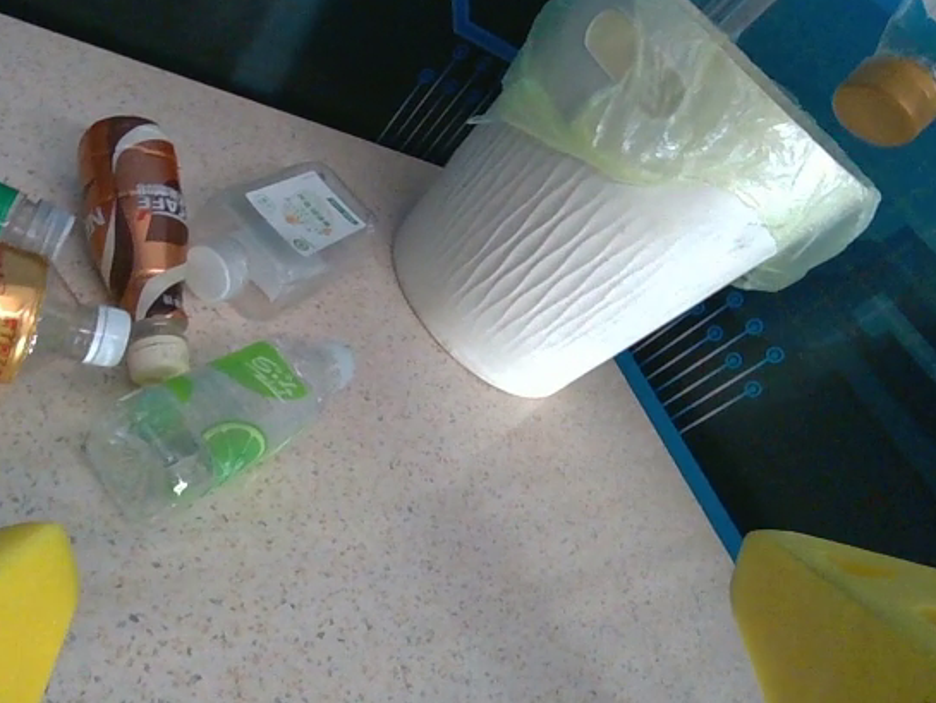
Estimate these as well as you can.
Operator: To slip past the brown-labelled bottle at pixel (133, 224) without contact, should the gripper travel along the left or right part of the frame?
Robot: right
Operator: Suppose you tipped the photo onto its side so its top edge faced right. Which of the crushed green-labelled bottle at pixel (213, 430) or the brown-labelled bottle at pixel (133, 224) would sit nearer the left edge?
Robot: the crushed green-labelled bottle
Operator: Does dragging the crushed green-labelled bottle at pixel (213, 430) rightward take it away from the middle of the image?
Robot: no
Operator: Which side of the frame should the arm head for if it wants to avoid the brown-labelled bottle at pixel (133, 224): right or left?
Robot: right
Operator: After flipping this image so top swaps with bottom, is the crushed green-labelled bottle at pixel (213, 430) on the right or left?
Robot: left
